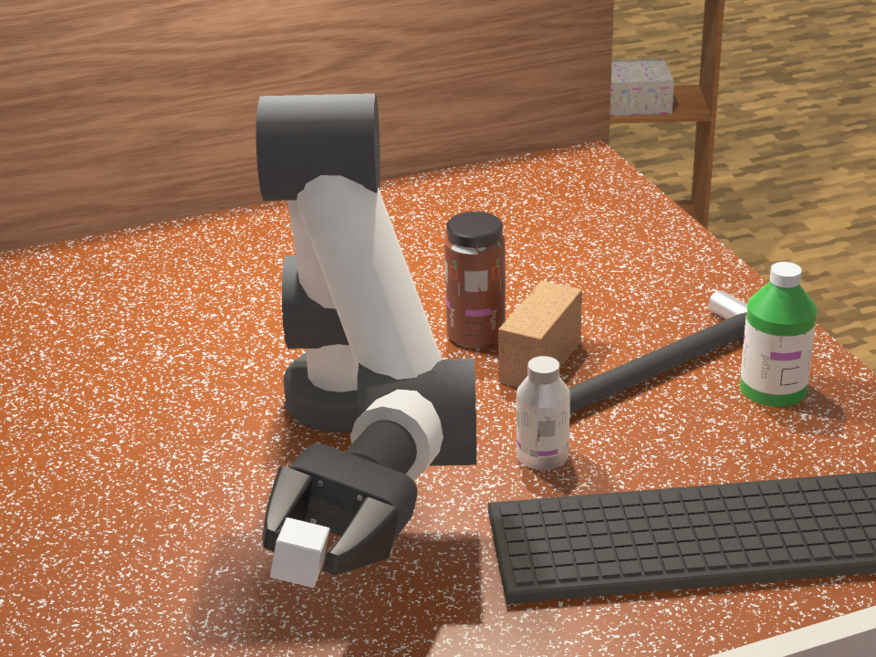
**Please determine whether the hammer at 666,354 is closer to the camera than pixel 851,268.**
yes

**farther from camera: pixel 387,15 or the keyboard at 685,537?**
pixel 387,15

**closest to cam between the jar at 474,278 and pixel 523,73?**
jar at 474,278

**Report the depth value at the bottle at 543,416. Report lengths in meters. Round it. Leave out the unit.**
1.4

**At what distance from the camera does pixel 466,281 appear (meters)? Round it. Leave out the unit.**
1.6

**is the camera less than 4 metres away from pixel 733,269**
yes

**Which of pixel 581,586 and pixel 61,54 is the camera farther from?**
pixel 61,54

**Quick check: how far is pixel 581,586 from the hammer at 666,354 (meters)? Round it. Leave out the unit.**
0.4

